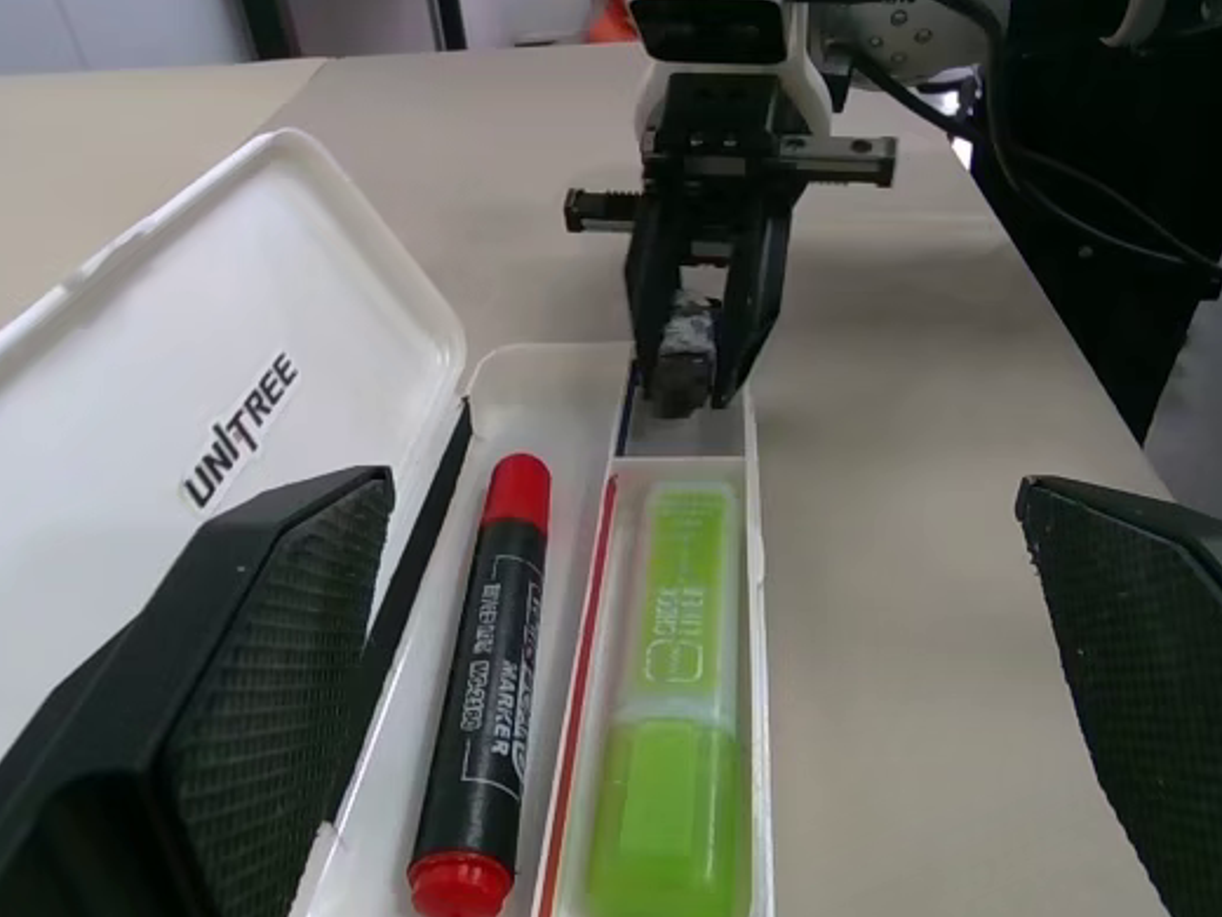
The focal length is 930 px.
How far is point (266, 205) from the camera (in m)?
0.241
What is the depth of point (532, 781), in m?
0.186
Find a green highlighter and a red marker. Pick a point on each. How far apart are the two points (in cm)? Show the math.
Green highlighter: pixel (670, 784), depth ≈ 16.8 cm
Red marker: pixel (461, 871), depth ≈ 15.8 cm
Gap across the image ≈ 3.8 cm
Depth gap = 16.8 - 15.8 = 1.0 cm
Distance = √(gap across the image² + depth gap²) = √(3.8² + 1.0²) = 3.9 cm
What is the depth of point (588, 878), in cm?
16.6
